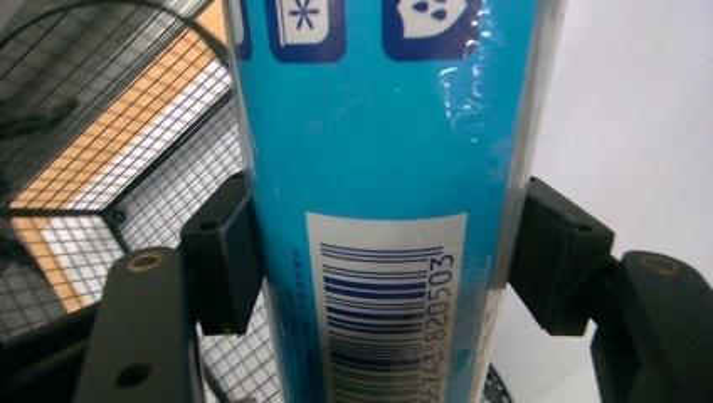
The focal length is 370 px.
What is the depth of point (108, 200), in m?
0.34
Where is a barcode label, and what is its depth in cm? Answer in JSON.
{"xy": [384, 262], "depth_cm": 6.6}
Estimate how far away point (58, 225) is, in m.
0.35
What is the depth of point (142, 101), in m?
0.34
